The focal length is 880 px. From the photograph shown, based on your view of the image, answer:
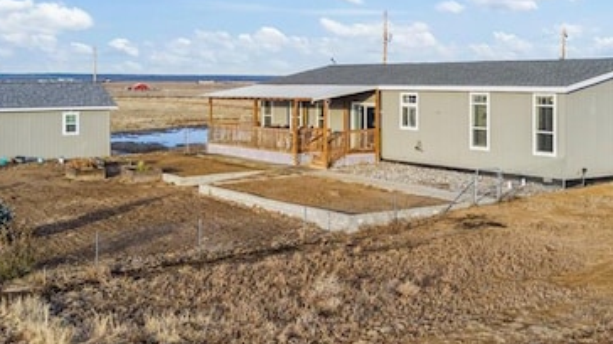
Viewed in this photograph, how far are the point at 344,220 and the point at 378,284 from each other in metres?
5.09

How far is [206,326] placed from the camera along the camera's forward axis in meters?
11.1

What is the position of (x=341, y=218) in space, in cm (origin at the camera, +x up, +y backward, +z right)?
(-95, -1823, 72)

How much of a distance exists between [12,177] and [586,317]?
2030cm

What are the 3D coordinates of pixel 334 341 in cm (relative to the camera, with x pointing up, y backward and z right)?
(-201, -1057, 34)

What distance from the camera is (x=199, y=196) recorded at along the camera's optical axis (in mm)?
22951

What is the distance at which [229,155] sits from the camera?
32.0 meters

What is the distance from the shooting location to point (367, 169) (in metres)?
26.7

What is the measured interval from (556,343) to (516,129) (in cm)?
1356

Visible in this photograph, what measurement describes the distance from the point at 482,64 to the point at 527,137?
5341mm

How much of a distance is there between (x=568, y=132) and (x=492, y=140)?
8.33 feet

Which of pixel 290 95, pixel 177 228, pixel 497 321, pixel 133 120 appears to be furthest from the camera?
pixel 133 120

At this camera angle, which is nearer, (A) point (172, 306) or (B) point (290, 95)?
(A) point (172, 306)

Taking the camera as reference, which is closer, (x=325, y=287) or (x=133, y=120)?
(x=325, y=287)

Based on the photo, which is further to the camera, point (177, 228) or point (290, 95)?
point (290, 95)

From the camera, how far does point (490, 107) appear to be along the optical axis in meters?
23.8

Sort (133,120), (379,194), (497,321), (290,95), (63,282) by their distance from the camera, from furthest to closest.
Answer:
(133,120) → (290,95) → (379,194) → (63,282) → (497,321)

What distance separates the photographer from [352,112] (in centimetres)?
2976

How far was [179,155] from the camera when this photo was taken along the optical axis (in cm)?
3314

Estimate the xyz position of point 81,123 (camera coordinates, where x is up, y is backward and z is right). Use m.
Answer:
(1.76, -32.78, -8.13)

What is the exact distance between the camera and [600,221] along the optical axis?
17.9m

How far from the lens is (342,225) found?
18.2 metres

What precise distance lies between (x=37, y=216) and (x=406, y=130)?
1163cm
